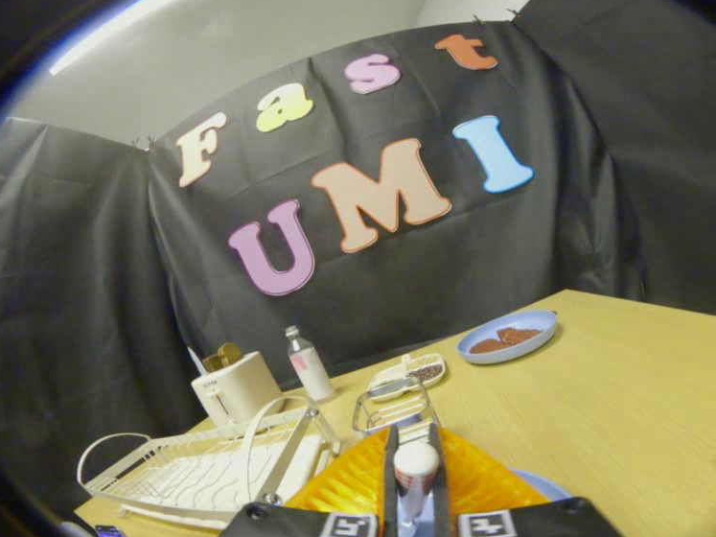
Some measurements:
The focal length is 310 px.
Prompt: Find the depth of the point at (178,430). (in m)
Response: The point at (178,430) sits about 0.816 m away.

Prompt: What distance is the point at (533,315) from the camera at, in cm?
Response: 58.3 cm or so.

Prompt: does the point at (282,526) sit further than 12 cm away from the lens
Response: no

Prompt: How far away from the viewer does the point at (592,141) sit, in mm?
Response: Looks like 721 mm.

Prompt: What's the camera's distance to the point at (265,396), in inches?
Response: About 25.4 in from the camera.

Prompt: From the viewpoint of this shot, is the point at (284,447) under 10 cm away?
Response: no

